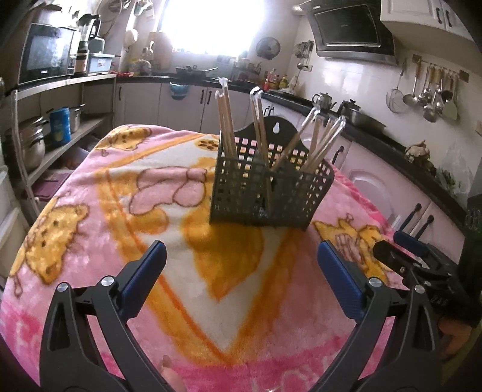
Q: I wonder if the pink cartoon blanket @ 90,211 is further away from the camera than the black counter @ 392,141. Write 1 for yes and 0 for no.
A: 0
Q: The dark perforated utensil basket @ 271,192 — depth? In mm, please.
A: roughly 265 millimetres
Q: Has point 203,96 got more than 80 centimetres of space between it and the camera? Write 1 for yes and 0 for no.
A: 1
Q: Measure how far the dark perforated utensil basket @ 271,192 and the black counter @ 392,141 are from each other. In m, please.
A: roughly 1.076 metres
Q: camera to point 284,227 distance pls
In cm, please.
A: roughly 30.6 centimetres
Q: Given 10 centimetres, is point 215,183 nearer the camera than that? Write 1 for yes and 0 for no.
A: 0
